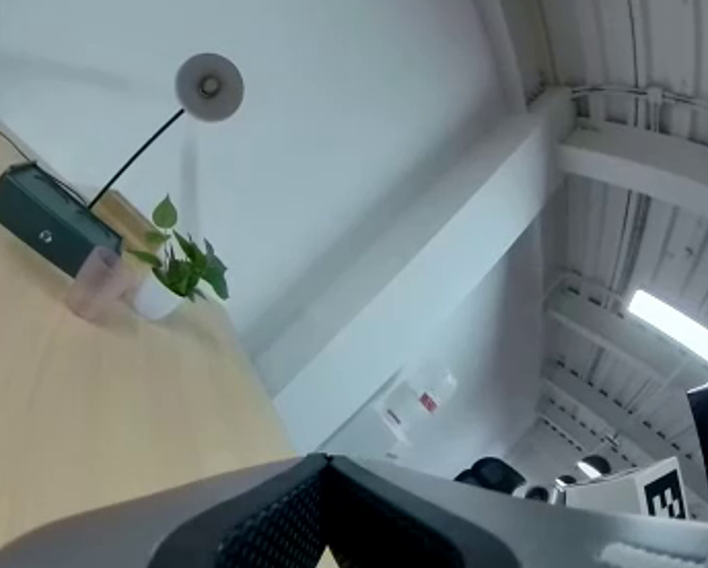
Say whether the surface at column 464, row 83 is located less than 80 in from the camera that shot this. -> yes
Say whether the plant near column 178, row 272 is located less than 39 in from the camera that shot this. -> yes
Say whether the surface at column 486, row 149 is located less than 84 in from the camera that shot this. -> yes
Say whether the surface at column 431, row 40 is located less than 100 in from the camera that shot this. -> yes
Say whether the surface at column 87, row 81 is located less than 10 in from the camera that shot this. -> no
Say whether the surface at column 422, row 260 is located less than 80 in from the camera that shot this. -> yes
